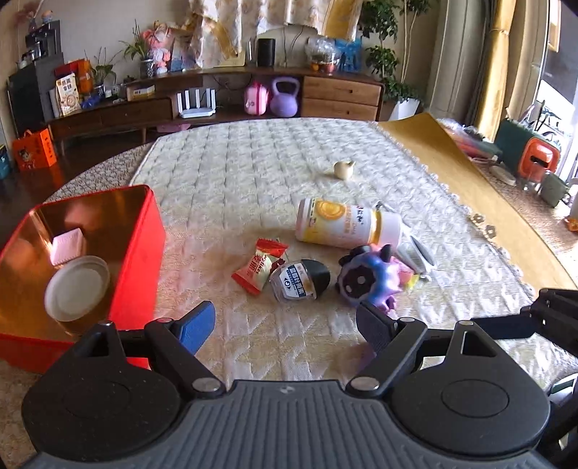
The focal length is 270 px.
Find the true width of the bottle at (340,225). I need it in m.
About 0.044 m.
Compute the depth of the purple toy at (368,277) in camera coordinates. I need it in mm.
About 200 mm.
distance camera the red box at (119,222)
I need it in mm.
About 271 mm.
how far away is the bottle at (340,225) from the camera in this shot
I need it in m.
About 0.257 m.
